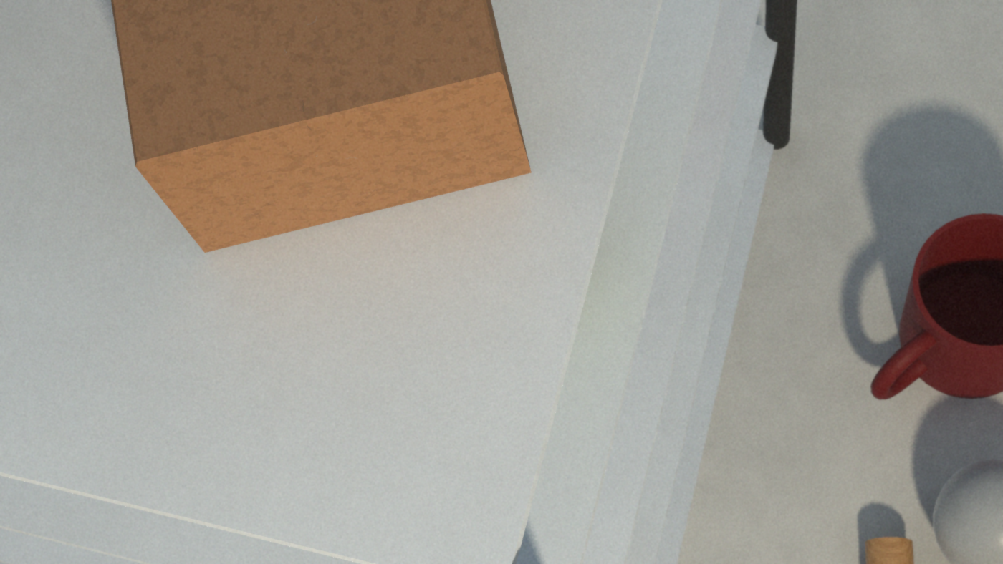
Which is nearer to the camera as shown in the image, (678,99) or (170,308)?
(170,308)

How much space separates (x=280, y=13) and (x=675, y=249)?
338 millimetres

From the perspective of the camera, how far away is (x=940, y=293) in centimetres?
100.8

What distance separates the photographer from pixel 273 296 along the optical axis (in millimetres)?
490

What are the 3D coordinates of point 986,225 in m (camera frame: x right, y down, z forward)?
(0.255, -0.030, 0.941)

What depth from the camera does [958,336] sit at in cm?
99.8

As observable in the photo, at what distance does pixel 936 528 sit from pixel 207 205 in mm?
571

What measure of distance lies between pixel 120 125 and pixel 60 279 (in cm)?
4.8

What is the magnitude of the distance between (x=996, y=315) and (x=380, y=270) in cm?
59.7

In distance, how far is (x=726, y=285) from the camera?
102.3 centimetres

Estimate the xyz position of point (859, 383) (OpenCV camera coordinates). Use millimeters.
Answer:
(200, 57, 1000)

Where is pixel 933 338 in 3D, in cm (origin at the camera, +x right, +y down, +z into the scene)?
(22.4, 2.9, 92.7)

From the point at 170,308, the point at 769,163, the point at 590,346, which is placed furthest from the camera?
the point at 769,163

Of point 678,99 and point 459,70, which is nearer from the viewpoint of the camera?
point 459,70

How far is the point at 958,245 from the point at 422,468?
1.867 ft

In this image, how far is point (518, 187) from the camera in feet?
1.61

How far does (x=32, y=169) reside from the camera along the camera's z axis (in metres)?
0.51

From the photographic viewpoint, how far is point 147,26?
17.80 inches

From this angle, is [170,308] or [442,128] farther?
[170,308]

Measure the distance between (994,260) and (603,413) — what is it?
451 mm

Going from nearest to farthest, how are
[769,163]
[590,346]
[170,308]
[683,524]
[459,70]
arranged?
[459,70], [170,308], [590,346], [683,524], [769,163]

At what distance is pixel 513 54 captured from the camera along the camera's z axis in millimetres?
506

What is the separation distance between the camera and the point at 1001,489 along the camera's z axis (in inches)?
35.65
